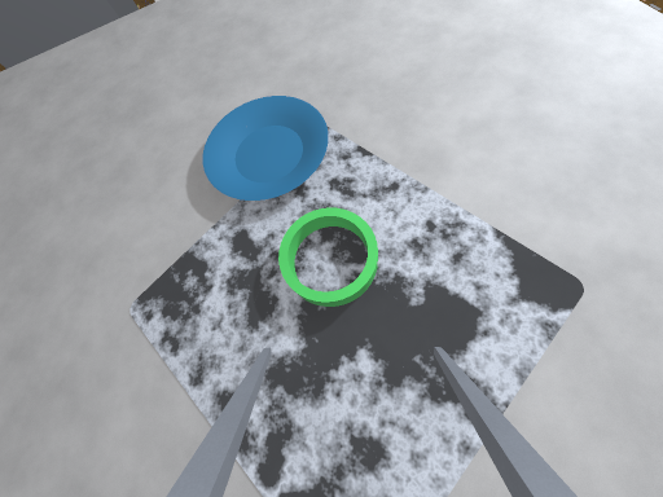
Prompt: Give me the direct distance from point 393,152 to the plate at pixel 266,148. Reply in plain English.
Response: Point 393,152 and the plate at pixel 266,148 are 6.1 inches apart.

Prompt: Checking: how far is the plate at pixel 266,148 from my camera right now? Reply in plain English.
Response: The estimated depth of the plate at pixel 266,148 from the camera is 13.7 inches.

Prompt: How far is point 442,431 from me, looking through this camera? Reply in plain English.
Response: The distance between the lens and point 442,431 is 8.8 inches.

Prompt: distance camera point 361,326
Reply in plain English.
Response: From the viewpoint of this photo, point 361,326 is 10.2 inches away.

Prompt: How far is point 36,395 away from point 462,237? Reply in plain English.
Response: A string stretched from point 36,395 to point 462,237 would measure 17.7 inches.

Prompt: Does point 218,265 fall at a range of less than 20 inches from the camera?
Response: yes

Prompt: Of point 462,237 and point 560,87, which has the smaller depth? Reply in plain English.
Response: Of point 462,237 and point 560,87, the camera is closer to point 462,237.

